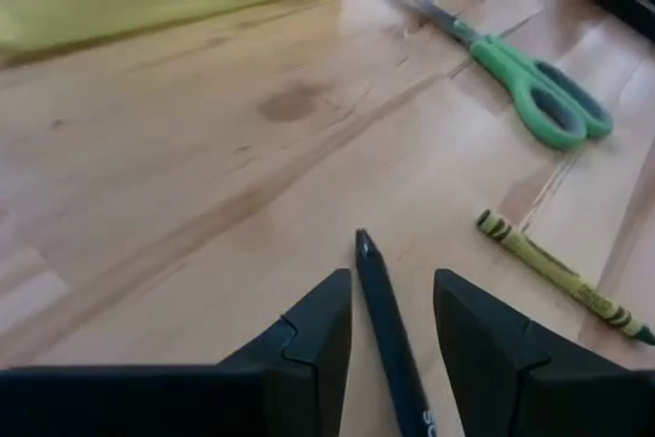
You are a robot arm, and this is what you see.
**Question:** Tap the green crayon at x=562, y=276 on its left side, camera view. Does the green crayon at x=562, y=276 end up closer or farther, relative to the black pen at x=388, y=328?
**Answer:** farther

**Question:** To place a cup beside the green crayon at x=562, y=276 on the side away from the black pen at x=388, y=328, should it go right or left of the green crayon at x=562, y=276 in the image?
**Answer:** right

